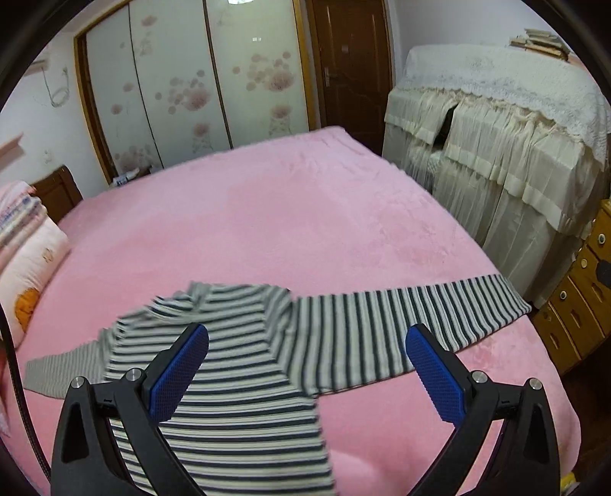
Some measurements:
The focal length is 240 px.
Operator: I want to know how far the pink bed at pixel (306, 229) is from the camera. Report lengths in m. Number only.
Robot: 0.541
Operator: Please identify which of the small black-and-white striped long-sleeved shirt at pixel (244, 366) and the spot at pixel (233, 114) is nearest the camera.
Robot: small black-and-white striped long-sleeved shirt at pixel (244, 366)
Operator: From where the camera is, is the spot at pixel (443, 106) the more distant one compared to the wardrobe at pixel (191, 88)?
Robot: no
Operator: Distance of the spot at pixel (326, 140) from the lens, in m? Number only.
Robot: 1.093
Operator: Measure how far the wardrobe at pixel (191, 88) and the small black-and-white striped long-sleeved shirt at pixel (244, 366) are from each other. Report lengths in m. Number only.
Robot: 2.092
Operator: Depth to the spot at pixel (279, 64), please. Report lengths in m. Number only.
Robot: 1.418
